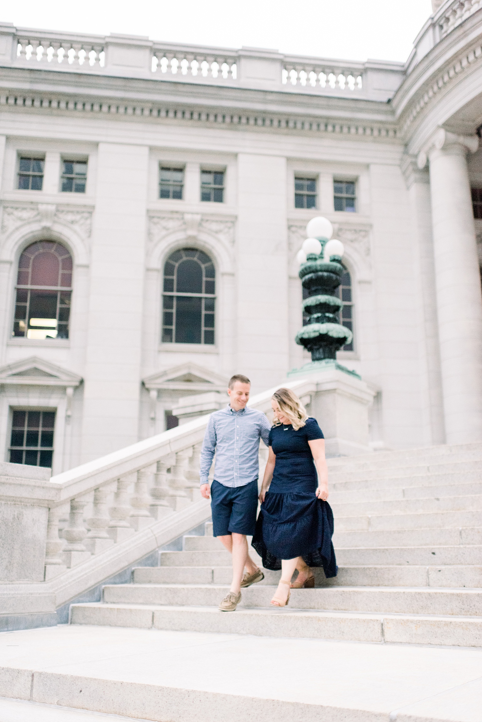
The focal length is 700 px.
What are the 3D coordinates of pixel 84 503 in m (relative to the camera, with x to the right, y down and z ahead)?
(-1.57, 1.43, 7.03)

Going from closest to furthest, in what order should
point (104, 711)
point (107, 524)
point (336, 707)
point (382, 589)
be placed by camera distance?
1. point (336, 707)
2. point (104, 711)
3. point (382, 589)
4. point (107, 524)

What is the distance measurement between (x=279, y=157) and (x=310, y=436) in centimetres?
1868

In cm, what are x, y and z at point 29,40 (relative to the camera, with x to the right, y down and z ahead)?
(-670, -1016, 2214)

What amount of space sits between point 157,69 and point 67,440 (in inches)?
484

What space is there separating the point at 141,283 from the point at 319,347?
11.0m

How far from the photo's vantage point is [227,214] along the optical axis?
872 inches

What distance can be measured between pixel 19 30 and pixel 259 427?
815 inches

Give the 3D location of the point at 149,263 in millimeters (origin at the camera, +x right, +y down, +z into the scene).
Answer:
(-2804, -3017, 21531)

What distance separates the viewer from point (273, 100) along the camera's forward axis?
22.2 m

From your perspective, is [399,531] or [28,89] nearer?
[399,531]

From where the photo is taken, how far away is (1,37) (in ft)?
71.6

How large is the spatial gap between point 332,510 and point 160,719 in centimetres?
425

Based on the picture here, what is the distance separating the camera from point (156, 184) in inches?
878

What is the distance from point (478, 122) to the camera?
2058cm

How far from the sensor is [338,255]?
11.1 meters

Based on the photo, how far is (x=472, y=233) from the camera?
20.7m

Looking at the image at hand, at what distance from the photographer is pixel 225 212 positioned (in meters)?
22.2

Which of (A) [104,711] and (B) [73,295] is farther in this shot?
(B) [73,295]

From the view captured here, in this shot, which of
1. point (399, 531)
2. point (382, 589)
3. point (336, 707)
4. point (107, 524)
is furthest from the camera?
point (107, 524)

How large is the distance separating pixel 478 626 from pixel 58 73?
69.2ft

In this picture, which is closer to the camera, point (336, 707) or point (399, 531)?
point (336, 707)

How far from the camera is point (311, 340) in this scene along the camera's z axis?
1105 centimetres
